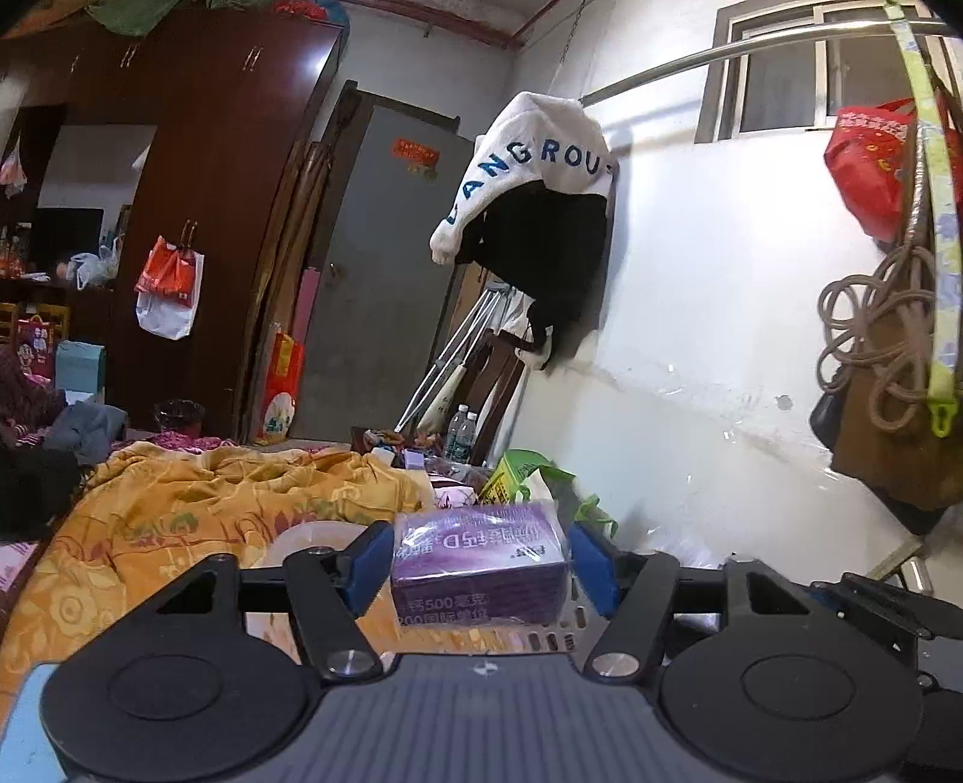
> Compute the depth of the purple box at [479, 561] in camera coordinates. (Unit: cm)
12.8
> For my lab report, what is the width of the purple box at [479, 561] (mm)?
52
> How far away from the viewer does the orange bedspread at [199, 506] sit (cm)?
80.4
